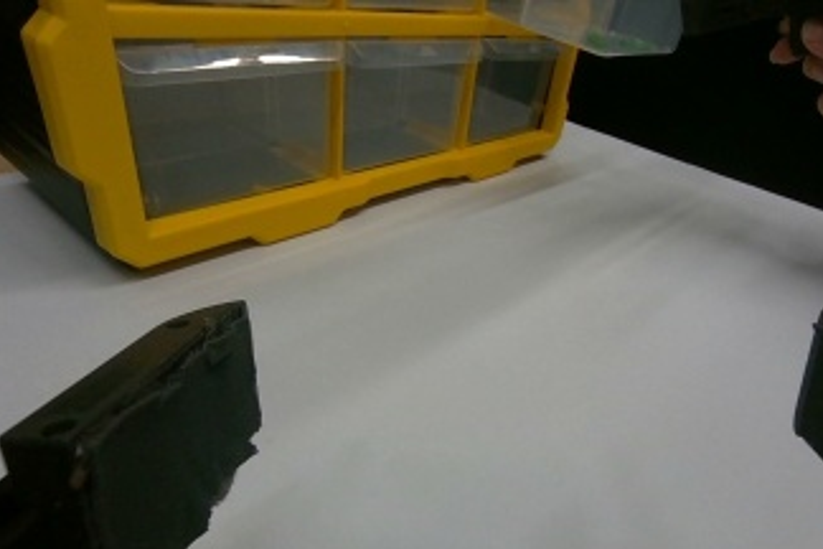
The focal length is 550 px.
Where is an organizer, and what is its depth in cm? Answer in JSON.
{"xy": [245, 115], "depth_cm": 28.4}
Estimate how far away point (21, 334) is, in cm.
22.7
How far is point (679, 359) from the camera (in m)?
0.29
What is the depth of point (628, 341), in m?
0.29
